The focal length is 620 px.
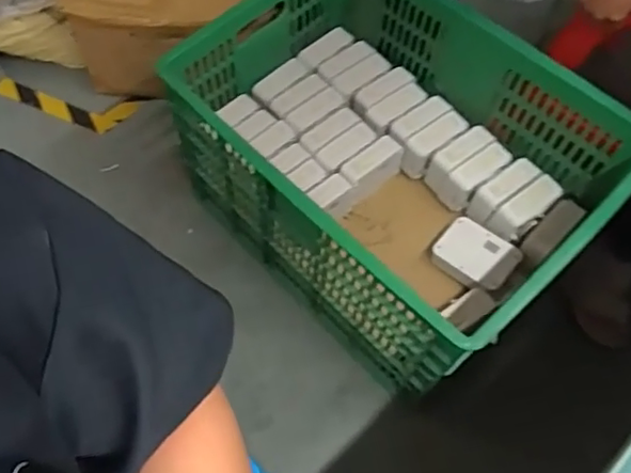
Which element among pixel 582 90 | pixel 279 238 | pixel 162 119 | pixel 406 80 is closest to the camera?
pixel 582 90

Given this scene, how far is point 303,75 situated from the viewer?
1221 millimetres

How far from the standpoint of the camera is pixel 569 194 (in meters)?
1.120

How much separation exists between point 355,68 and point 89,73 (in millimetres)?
667

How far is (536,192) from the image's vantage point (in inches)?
44.50

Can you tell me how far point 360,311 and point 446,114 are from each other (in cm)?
42.3

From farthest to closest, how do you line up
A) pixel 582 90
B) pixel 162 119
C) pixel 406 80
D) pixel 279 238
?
pixel 162 119 → pixel 406 80 → pixel 279 238 → pixel 582 90

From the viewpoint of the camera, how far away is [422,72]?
1.217 metres

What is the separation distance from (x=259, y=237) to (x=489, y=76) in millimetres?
504

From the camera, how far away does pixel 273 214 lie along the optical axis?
106.0 centimetres

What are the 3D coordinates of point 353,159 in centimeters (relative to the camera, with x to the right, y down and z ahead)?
(7.0, -14.2, 114.3)

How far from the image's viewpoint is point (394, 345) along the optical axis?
102.0 cm

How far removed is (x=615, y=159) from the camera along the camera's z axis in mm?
1027

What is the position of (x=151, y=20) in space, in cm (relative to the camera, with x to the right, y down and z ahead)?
(-33.0, -43.4, 119.7)

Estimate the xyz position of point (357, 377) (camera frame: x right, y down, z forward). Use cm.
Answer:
(7.5, 25.9, 117.7)

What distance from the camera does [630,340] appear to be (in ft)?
3.894

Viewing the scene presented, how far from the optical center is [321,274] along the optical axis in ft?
3.467

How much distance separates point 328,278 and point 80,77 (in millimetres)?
860

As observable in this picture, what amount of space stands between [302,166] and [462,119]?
1.036 feet

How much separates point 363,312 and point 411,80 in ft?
1.617

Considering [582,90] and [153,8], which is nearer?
[582,90]

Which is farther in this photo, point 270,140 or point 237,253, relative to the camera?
point 237,253

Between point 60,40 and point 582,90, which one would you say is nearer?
point 582,90
